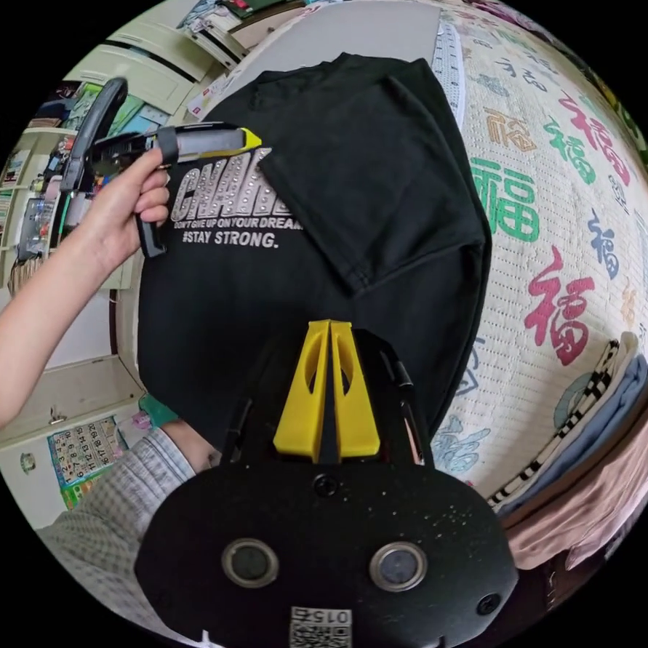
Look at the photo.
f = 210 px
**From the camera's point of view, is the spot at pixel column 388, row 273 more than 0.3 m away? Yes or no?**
no

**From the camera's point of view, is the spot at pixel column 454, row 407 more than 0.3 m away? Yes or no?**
no

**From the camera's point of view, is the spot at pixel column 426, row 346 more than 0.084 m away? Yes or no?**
yes

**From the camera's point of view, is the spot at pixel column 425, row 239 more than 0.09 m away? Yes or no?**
yes

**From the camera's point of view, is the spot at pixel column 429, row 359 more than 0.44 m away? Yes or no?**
no

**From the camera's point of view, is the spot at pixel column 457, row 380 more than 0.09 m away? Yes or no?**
yes

